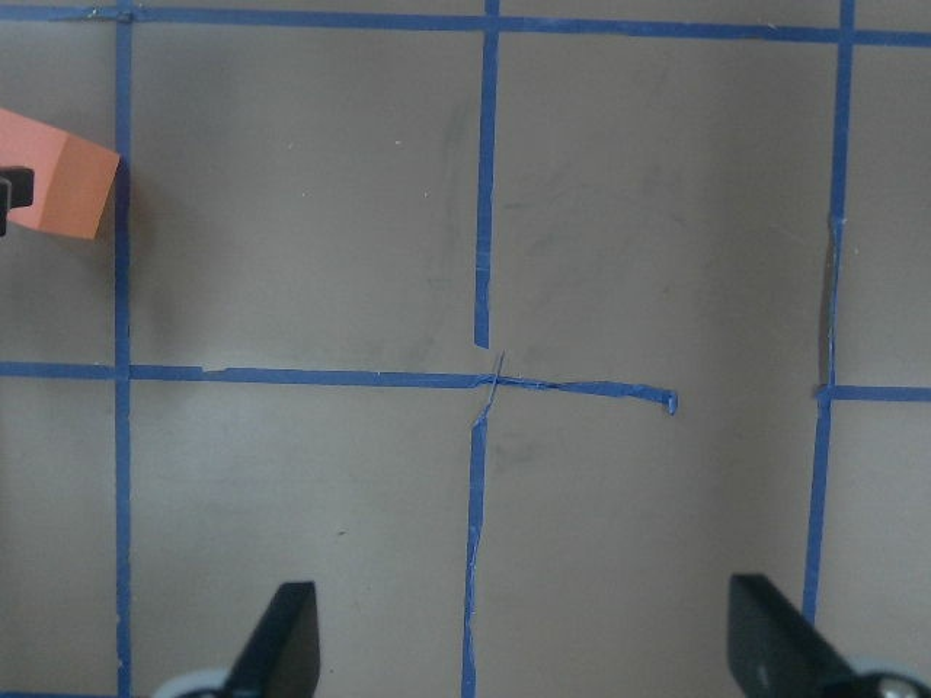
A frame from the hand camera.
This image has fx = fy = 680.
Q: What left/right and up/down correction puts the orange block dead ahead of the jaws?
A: Left: 25.2 cm, up: 14.1 cm.
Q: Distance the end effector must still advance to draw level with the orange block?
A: 26.0 cm.
